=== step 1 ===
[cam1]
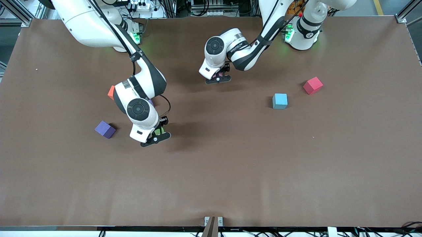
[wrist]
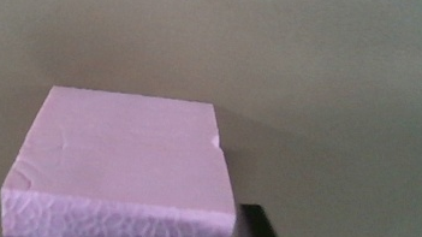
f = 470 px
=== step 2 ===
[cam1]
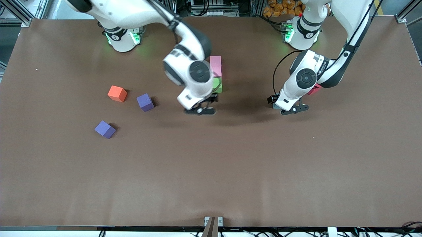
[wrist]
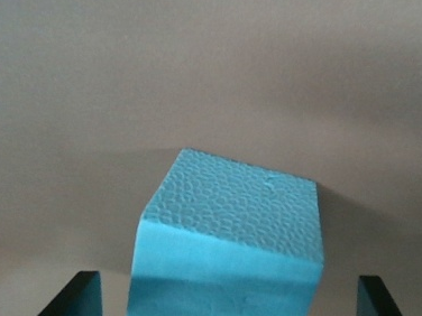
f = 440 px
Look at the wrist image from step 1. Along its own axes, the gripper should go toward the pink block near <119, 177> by 0.004 m to the right and 0.034 m up.
